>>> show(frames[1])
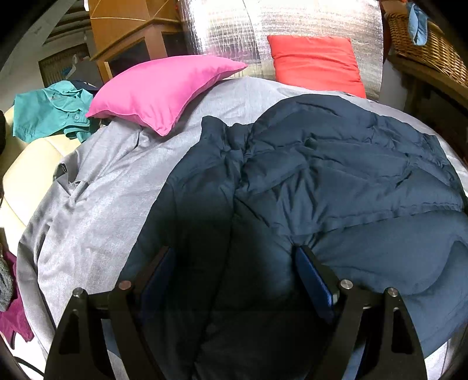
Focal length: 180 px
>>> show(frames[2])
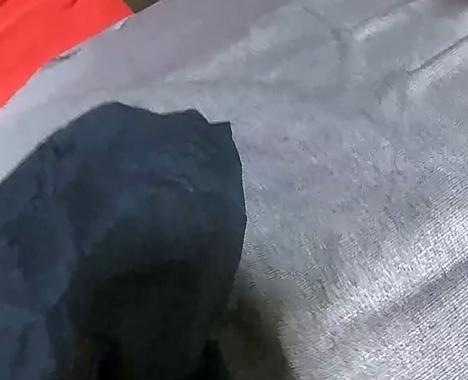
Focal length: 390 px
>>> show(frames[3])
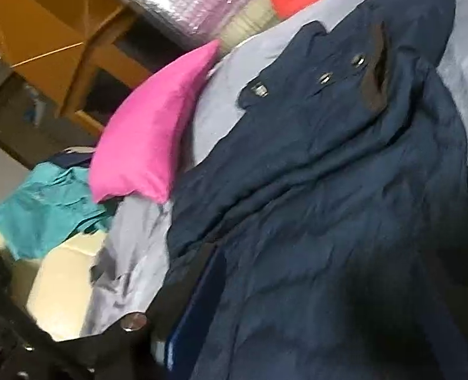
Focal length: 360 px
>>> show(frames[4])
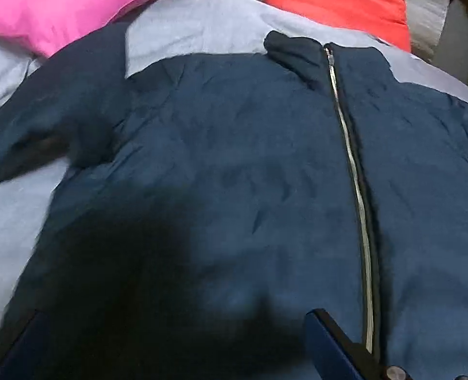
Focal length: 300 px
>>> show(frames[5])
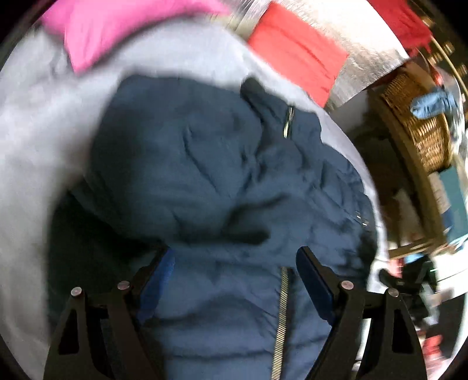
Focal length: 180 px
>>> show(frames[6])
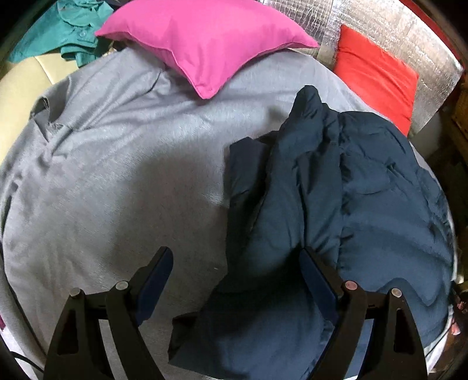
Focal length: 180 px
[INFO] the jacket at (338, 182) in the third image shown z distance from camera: 28.5 cm
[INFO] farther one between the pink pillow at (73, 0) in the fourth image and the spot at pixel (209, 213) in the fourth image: the pink pillow at (73, 0) in the fourth image
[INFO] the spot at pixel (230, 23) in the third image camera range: 110.7 cm
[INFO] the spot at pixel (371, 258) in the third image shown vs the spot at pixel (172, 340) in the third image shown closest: the spot at pixel (172, 340) in the third image shown
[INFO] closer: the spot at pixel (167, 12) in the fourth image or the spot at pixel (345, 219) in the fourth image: the spot at pixel (345, 219) in the fourth image
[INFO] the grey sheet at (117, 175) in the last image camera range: 17.1 cm
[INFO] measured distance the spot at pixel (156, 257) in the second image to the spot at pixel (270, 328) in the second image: 5.3 cm
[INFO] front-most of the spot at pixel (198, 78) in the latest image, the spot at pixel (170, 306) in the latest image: the spot at pixel (170, 306) in the latest image
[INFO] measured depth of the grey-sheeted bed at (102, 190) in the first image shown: 30.4 cm
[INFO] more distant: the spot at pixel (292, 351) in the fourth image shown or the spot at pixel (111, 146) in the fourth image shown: the spot at pixel (111, 146) in the fourth image shown
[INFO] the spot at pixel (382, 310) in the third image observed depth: 19.1 cm
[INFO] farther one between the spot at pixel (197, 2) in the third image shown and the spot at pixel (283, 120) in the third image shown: the spot at pixel (197, 2) in the third image shown
